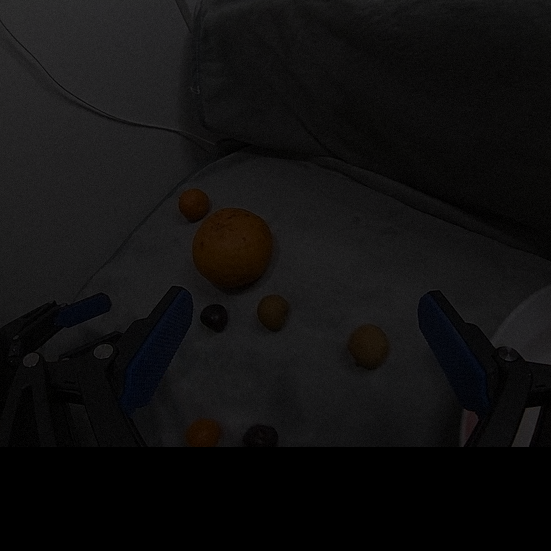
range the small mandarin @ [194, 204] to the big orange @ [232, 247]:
0.12m
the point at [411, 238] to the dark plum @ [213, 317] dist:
0.18m
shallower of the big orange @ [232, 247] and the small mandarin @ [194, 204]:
The big orange
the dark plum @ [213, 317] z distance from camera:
0.23m
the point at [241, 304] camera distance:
0.24m
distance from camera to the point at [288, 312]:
0.22m
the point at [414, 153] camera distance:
0.21m
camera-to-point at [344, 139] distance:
0.27m
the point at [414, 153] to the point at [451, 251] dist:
0.08m
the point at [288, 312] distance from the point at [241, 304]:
0.04m
